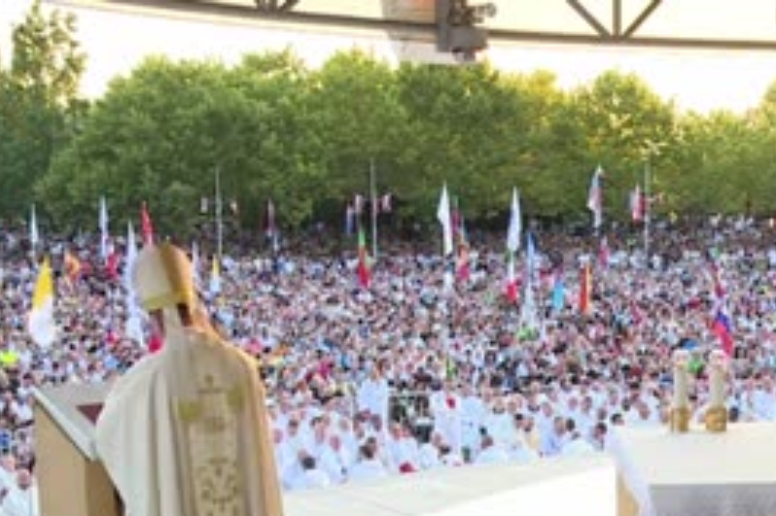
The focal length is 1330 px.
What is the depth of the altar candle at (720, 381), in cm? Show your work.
Endpoints: (719, 349), (718, 406)
Actual span ~ 23.3 cm
Apparent span = sqrt((719 - 718)**2 + (406 - 349)**2) = 57 px
Depth = focal length * actual span / apparent span = 1330 * 23.3 / 57 = 543.7 cm
